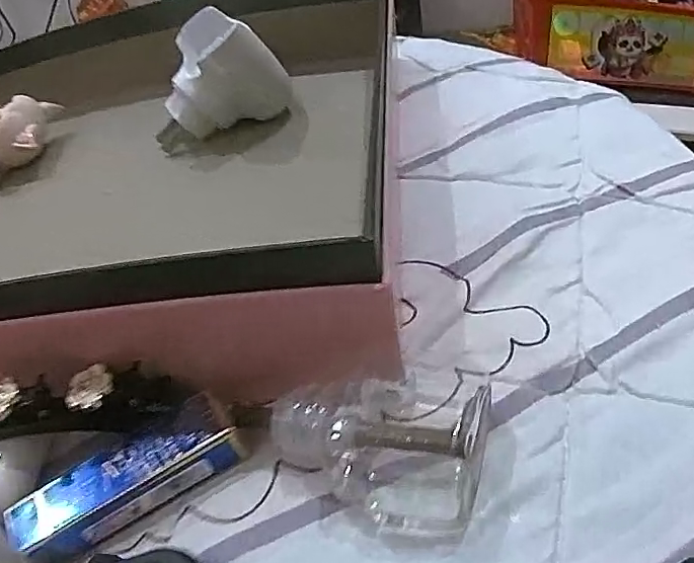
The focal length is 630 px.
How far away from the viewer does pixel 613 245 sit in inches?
8.49

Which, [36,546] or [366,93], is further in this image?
[366,93]

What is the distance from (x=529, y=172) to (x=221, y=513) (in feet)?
0.586

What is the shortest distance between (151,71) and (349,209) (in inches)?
7.33

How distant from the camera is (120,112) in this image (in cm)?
34.5

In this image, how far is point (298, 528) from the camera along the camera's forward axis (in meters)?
0.158

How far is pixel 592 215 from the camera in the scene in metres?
0.228

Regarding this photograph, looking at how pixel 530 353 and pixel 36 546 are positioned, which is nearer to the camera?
pixel 36 546

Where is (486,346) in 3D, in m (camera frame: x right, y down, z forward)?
(0.044, 0.020, 0.191)

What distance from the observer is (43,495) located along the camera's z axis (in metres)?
0.165

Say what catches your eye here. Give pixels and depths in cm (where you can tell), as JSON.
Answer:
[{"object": "blue packet", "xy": [128, 478], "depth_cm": 16.5}, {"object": "clear glass clamp", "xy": [401, 453]}]

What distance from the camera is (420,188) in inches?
9.93

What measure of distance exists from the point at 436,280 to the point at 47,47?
0.959 ft

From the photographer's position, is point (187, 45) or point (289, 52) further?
point (289, 52)

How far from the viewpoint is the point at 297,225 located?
0.799ft

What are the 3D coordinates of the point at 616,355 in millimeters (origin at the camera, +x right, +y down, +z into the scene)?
(84, 21, 181)

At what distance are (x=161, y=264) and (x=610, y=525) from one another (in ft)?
0.442

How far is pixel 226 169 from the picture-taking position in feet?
0.917
